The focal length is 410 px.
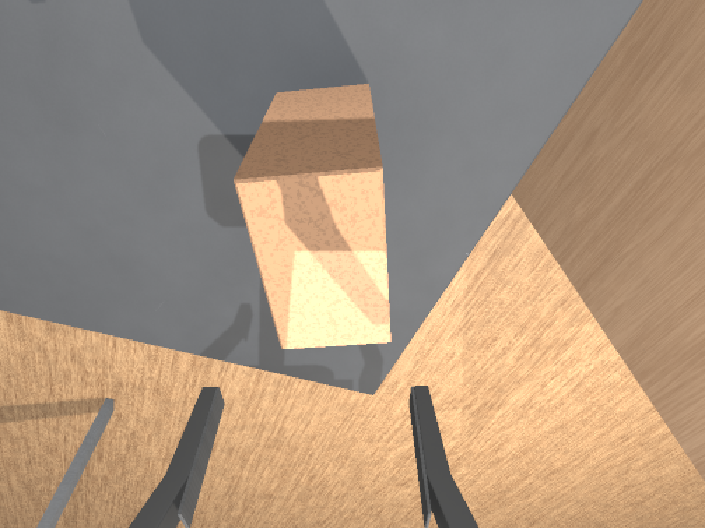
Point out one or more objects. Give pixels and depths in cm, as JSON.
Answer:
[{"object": "box", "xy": [319, 217], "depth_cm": 11.6}]

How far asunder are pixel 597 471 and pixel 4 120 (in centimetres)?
285.0

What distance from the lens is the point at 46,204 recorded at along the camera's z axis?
210 millimetres

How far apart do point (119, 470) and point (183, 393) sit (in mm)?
845

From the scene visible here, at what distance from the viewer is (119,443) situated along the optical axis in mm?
2066

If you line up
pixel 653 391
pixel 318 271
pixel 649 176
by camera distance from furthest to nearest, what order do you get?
pixel 649 176 → pixel 653 391 → pixel 318 271

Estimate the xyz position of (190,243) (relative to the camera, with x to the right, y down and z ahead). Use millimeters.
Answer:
(-88, -11, 225)

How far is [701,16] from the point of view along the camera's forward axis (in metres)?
0.539

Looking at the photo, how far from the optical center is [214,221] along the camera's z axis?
0.711 ft

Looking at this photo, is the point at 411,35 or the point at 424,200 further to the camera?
the point at 424,200

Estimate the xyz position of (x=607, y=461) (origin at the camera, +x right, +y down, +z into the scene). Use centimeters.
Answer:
(136.3, 105.7, 222.0)

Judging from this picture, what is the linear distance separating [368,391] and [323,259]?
8.11 inches

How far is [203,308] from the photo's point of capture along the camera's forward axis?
25.4cm

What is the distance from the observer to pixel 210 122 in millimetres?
185

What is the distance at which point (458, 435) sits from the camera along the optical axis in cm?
204.9

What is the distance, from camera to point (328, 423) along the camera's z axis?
1979 mm

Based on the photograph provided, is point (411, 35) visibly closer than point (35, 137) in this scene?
Yes

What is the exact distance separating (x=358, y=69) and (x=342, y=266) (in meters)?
0.094
